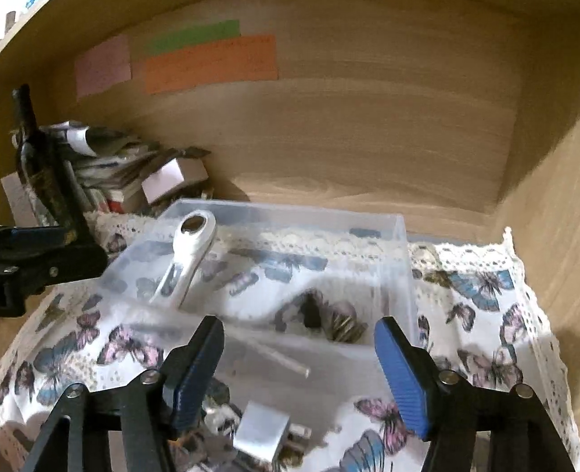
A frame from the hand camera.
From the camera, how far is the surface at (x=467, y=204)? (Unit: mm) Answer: 337
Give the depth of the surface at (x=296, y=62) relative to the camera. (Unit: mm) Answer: 294
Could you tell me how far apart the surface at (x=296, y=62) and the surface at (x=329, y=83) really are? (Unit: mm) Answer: 49
